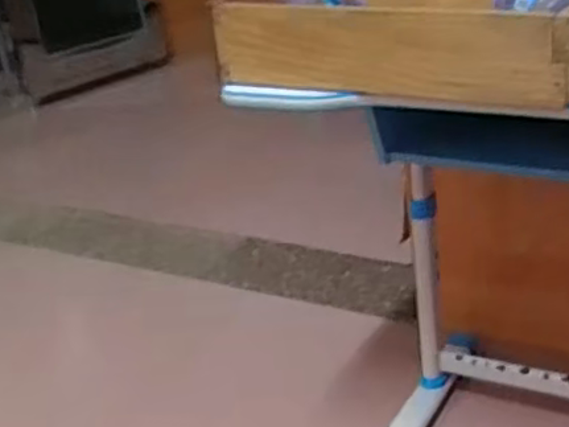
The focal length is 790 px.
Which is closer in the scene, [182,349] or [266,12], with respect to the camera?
[266,12]

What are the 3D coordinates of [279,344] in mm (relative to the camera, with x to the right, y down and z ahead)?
(-6, 258, 1579)

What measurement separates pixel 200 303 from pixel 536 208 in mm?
754

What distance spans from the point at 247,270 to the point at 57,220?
31.80 inches

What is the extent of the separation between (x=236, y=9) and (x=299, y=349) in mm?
765

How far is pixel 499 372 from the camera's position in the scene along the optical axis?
1.372 m

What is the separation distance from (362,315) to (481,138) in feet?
2.562

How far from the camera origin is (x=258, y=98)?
3.354 ft

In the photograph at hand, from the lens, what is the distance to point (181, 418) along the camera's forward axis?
139.8 centimetres

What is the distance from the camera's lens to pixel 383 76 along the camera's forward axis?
0.923m

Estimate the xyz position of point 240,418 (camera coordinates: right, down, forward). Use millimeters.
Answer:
(-70, 349, 1370)

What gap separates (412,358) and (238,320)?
370 mm

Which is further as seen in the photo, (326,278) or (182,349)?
(326,278)

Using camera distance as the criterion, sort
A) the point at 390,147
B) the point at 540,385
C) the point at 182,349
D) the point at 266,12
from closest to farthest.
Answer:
the point at 266,12
the point at 390,147
the point at 540,385
the point at 182,349

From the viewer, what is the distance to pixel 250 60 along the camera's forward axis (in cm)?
102.1

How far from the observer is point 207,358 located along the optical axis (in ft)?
4.984

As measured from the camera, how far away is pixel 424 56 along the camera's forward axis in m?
0.882

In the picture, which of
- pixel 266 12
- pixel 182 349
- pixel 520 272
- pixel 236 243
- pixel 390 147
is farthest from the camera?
pixel 236 243

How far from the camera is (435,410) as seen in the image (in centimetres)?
136.9

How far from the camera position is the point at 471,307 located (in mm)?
1857

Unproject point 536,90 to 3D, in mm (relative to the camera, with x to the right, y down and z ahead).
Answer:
(270, -132, 823)

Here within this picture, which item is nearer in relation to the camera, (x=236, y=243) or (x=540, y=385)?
(x=540, y=385)

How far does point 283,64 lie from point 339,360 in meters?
0.730
